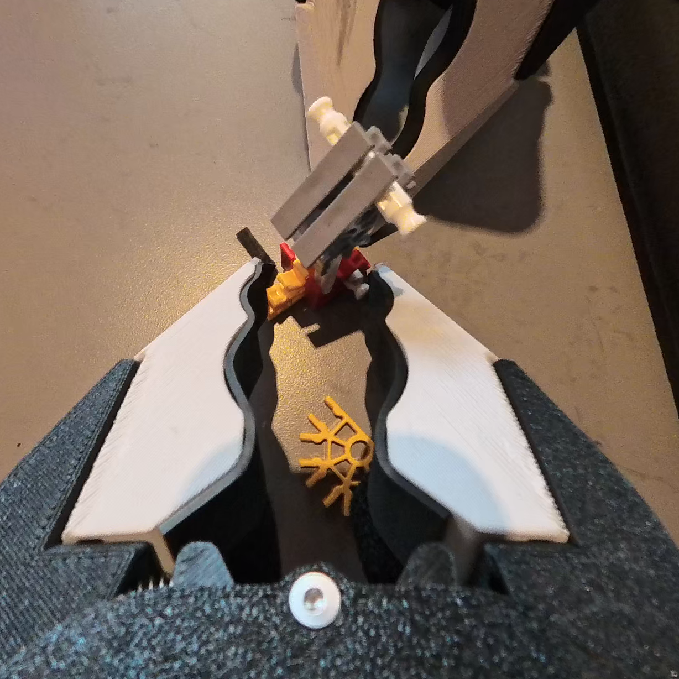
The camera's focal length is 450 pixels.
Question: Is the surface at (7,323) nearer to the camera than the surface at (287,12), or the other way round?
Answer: The surface at (7,323)

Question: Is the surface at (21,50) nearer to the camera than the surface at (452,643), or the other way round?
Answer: The surface at (452,643)

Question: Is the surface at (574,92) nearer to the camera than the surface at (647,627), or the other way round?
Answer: The surface at (647,627)

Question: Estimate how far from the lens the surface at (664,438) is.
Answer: 15.8 cm

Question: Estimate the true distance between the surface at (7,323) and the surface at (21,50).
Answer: 10.4 cm

